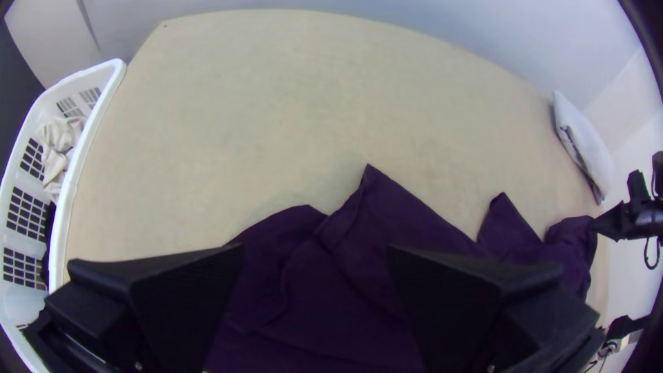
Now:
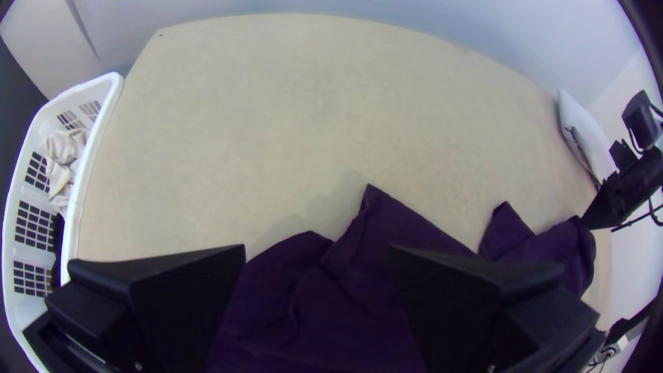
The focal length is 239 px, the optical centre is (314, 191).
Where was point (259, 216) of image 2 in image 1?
[257, 194]
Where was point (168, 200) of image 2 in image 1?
[166, 178]
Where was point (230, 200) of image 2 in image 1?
[228, 178]
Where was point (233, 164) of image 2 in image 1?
[233, 144]
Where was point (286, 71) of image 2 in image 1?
[288, 61]
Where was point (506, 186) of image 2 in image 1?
[503, 177]
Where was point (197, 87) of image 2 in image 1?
[201, 73]
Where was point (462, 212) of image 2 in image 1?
[460, 199]
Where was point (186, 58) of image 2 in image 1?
[191, 47]
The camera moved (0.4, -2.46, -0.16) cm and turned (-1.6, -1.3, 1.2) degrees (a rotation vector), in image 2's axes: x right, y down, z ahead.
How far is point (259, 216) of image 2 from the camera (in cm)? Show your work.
In image 1: (257, 194)
Lens distortion: small
Without the rotation = (257, 194) rotated by (1.6, 1.3, -1.2) degrees = (263, 188)
Parallax in y = 188 - 216 = -28 px
Pixels from centre = 188 - 191 = -3 px
Depth = (focal length * move down - pixels from centre * move ahead) / parallax = (239 * (-2.46) - (-3) * (-0.16)) / (-28) = (-587.94 - 0.48) / (-28) = -588.42 / (-28) = 21.0 cm
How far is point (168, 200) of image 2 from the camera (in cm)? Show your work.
In image 1: (166, 178)
Lens distortion: too large to triangulate
Depth by eye ≈ 21.0 cm
